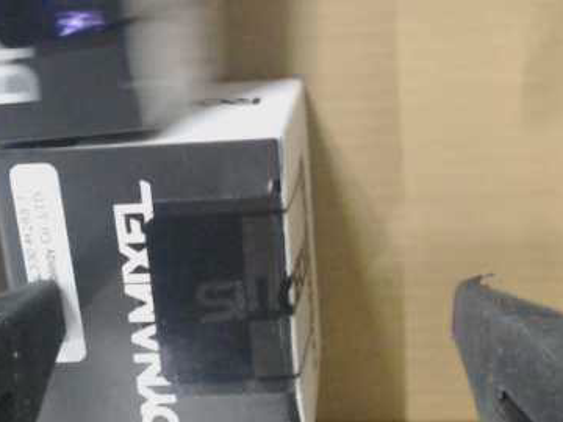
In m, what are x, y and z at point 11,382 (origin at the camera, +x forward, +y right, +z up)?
(0.129, -0.035, -0.022)

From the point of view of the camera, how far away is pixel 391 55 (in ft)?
0.64

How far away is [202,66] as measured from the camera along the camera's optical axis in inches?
7.58

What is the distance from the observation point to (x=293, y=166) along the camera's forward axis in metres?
0.17

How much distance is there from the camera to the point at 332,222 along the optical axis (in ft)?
0.67

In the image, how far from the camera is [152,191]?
5.98 inches

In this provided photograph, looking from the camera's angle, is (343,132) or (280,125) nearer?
(280,125)

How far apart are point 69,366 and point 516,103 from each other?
0.10 meters

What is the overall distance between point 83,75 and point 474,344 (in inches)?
2.72

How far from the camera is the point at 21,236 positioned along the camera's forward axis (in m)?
0.15

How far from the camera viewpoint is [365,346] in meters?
0.21

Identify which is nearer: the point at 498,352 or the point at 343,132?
the point at 498,352

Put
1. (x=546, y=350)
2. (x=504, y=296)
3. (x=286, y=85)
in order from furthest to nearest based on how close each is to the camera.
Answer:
1. (x=286, y=85)
2. (x=504, y=296)
3. (x=546, y=350)

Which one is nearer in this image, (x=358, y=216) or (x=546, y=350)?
(x=546, y=350)

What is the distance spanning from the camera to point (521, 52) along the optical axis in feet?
0.63

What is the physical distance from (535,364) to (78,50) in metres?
0.08

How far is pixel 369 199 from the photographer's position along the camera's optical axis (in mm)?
203

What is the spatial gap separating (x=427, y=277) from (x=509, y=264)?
1.6 centimetres

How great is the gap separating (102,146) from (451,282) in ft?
0.29

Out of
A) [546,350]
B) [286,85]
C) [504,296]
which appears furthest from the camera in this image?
[286,85]

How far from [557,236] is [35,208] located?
104 mm

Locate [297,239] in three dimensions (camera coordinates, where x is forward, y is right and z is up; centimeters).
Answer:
(17.0, 0.3, -0.5)

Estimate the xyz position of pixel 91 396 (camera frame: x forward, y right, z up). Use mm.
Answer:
(164, -31, -30)
